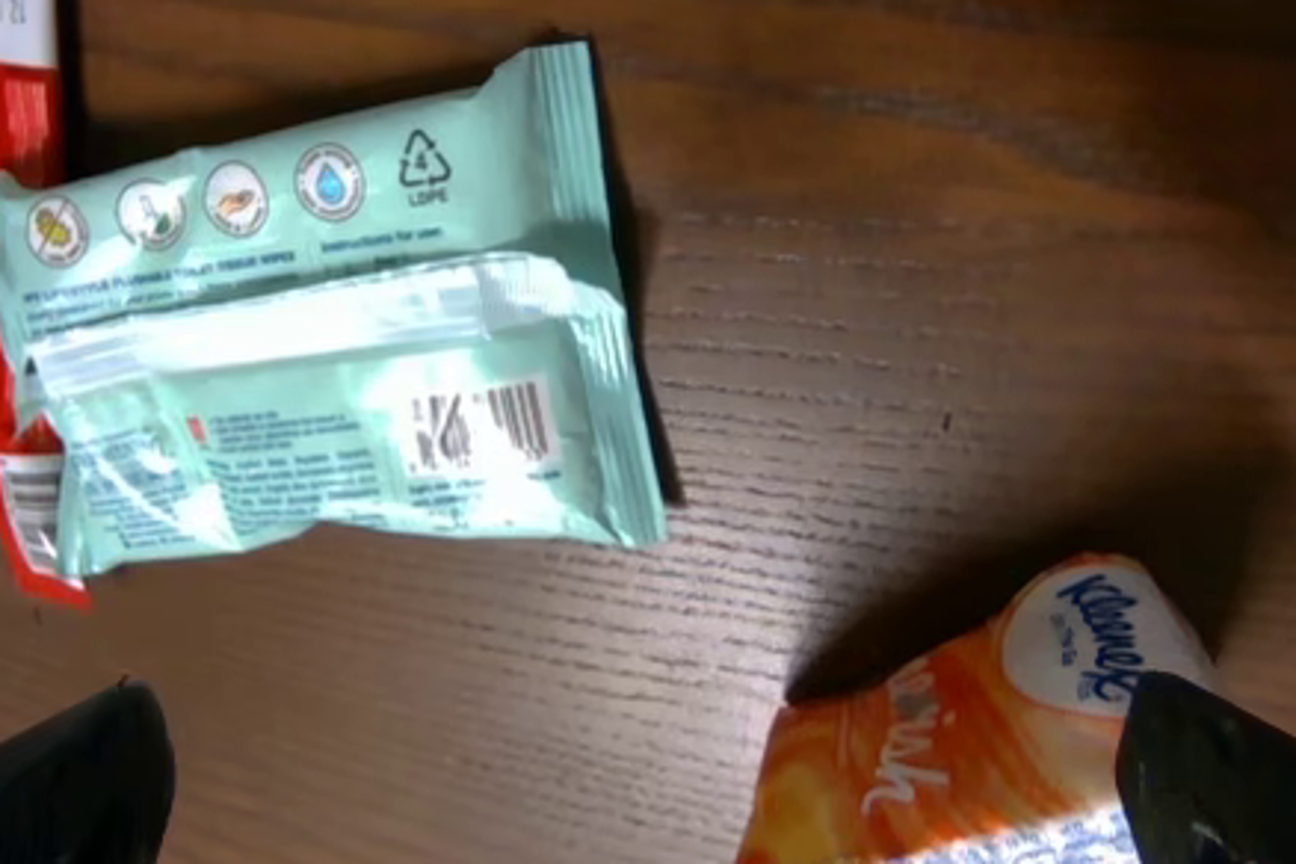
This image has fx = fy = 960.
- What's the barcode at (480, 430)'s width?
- 1.4 cm
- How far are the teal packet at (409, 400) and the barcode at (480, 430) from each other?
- 1.4 cm
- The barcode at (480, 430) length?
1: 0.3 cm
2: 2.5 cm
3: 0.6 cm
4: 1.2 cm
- 2
